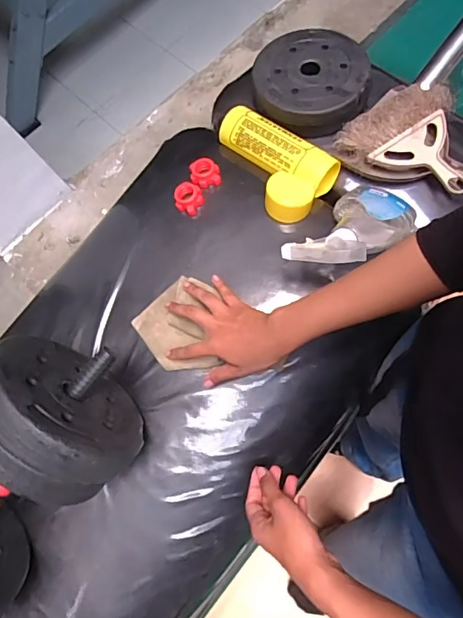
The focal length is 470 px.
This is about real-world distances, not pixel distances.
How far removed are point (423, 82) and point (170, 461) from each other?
771mm

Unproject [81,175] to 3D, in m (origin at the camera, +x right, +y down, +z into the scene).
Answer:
(-0.453, -0.405, 1.406)

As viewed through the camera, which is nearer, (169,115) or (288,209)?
(288,209)

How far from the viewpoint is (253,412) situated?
23.63 inches

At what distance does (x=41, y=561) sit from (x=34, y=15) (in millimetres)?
1665

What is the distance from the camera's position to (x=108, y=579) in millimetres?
597

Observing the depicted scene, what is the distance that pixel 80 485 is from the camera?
1.606 ft

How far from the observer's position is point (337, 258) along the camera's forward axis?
506 millimetres

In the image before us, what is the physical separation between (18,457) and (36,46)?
65.06 inches

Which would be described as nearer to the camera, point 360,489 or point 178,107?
point 360,489

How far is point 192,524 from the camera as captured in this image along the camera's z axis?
597mm

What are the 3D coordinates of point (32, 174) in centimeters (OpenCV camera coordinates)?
(-54.1, -36.7, 126.9)

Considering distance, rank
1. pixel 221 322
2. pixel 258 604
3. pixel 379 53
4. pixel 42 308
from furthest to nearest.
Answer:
pixel 379 53
pixel 258 604
pixel 42 308
pixel 221 322

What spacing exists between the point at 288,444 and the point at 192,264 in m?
0.263

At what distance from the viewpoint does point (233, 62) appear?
144.9 centimetres

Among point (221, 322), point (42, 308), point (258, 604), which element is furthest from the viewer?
point (258, 604)

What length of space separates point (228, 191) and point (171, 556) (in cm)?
47.6

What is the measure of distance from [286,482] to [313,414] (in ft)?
0.325

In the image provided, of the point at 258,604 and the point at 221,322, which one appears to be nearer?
the point at 221,322

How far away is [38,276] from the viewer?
1.325 m

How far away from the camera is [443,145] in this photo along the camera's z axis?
64.1 cm

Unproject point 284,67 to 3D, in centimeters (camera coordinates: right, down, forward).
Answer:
(8.0, -36.4, 68.0)

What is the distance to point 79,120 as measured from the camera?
1839 millimetres
